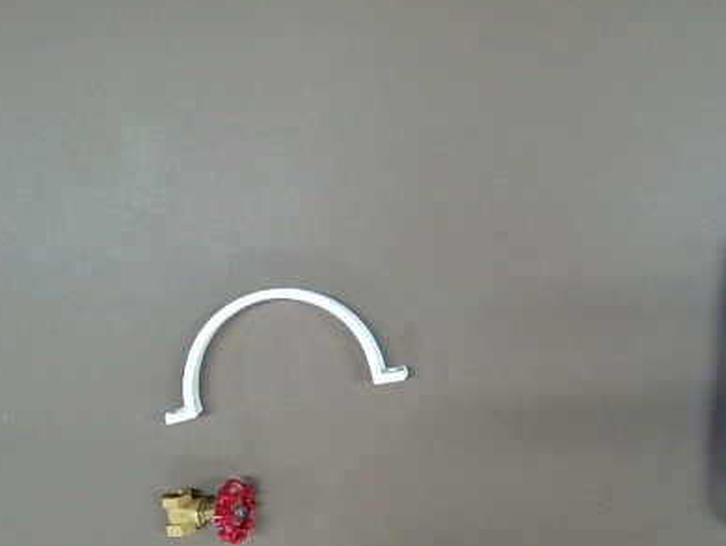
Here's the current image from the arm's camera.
Input: Estimate the distance from the camera to the point at (646,222). Use cm. Roughly is fine. Return JSON.
Output: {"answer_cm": 59}
Input: Estimate the distance from the camera to the point at (410,118). Use cm. Roughly is fine. Return JSON.
Output: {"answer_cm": 60}
Input: Estimate the distance from the camera to the point at (287,90). Use cm. Roughly is fine. Return JSON.
Output: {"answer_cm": 60}
